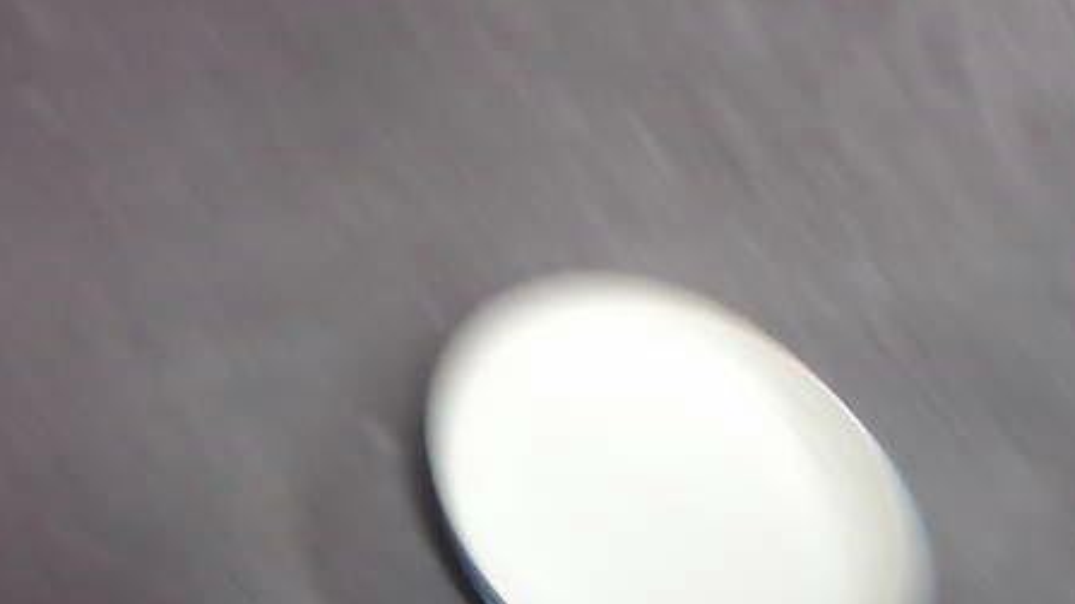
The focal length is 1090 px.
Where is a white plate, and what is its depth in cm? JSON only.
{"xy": [648, 475], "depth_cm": 47.7}
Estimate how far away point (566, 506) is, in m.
0.458
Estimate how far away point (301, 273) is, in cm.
50.8
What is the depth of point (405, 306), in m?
0.511
